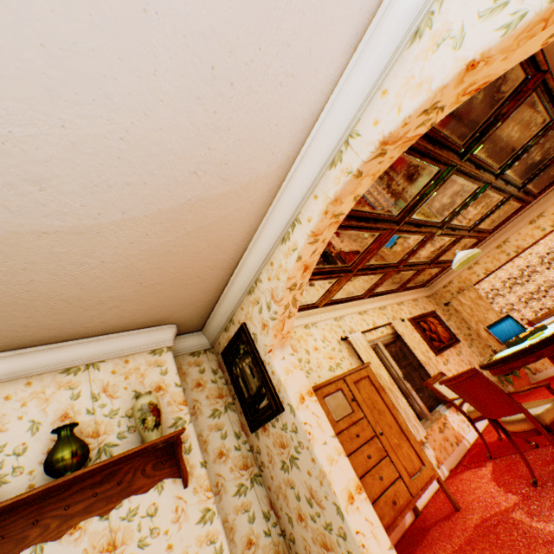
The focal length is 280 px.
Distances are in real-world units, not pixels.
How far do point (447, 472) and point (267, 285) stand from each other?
430 cm

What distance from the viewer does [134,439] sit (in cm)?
252

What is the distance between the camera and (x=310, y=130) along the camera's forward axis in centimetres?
202

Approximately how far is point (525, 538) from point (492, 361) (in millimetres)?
1752

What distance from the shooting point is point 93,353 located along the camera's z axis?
9.09 ft

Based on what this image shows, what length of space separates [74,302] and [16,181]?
3.86 ft

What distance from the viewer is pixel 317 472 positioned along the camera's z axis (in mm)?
2377

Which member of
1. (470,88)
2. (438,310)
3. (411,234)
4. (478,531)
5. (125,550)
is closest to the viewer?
(470,88)

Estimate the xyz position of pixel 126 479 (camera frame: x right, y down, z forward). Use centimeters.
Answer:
(-125, 169, 231)

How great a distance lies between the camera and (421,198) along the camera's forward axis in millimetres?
3531

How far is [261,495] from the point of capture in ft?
9.78

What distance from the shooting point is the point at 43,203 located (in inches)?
63.1

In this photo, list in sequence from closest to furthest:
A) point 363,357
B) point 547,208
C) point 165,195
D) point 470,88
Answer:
point 470,88 < point 165,195 < point 363,357 < point 547,208

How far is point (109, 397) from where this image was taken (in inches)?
104

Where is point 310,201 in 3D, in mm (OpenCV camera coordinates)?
(269, -612, 2238)

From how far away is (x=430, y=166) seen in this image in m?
3.10

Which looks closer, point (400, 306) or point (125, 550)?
point (125, 550)

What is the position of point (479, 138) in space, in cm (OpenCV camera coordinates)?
(222, -151, 303)

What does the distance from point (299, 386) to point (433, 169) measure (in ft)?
9.25

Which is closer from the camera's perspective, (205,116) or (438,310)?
(205,116)

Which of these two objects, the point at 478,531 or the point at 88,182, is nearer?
the point at 88,182

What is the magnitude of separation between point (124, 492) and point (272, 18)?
3401mm

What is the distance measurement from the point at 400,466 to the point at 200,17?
4.27 m
